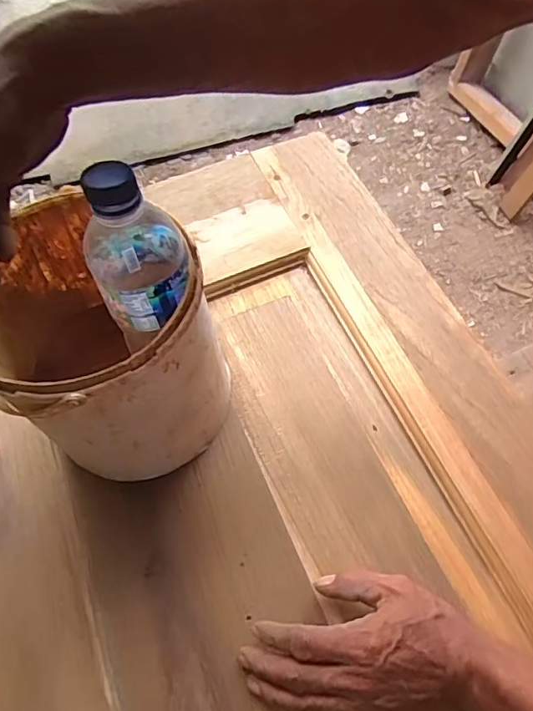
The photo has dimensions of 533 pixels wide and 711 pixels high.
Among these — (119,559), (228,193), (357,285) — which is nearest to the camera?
(119,559)

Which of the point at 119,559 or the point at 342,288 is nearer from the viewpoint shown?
the point at 119,559

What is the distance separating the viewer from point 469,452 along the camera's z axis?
480mm

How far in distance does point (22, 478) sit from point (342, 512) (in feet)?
0.97

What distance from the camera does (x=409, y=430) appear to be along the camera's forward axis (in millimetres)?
504

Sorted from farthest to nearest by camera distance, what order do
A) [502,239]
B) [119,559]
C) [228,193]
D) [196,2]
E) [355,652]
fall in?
[502,239], [228,193], [119,559], [355,652], [196,2]

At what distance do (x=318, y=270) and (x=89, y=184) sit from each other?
326mm

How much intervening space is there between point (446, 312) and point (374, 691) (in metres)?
0.36

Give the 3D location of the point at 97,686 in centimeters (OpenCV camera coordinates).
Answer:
(-13.0, 25.7, 42.1)

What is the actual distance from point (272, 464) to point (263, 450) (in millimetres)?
17

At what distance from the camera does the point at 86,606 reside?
44.9 centimetres

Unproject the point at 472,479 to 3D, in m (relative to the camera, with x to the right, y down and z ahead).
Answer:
(0.184, 0.111, 0.469)

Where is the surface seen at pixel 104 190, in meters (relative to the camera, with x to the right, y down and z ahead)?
(-0.093, -0.096, 0.322)

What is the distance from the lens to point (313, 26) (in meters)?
0.31

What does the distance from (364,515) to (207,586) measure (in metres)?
0.15

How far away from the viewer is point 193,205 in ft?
2.17

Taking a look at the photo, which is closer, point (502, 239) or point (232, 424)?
point (232, 424)

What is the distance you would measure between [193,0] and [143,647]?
0.45 metres

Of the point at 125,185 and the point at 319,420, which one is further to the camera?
the point at 319,420

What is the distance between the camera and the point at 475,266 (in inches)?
62.45

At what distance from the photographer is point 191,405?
0.45 meters

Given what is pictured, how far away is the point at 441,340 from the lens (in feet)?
1.78

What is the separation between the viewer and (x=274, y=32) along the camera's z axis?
0.31m
